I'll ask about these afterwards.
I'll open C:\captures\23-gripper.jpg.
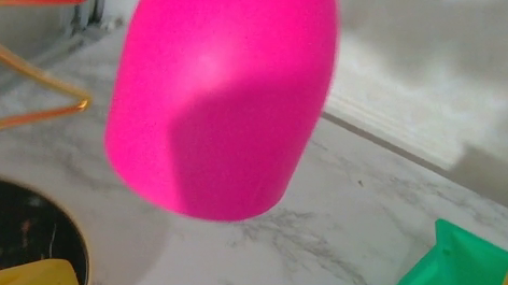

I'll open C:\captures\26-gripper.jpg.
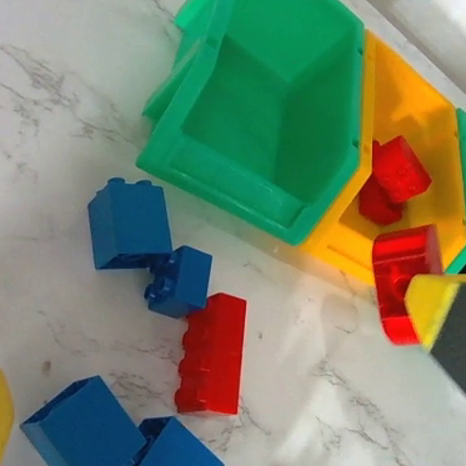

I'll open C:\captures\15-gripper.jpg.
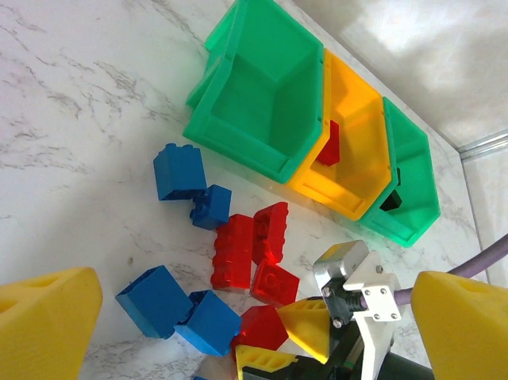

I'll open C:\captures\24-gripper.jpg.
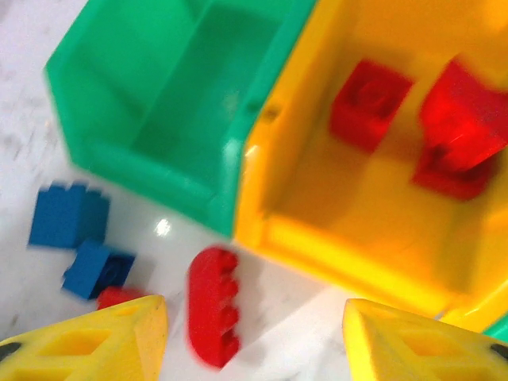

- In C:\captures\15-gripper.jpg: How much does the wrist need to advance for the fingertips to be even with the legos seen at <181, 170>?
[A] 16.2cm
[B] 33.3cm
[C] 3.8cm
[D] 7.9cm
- A
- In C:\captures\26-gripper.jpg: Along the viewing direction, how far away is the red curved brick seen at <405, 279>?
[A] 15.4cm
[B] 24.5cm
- B
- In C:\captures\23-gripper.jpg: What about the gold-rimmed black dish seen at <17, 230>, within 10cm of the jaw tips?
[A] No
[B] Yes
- A
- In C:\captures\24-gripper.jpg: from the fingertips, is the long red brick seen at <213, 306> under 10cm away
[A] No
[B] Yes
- B
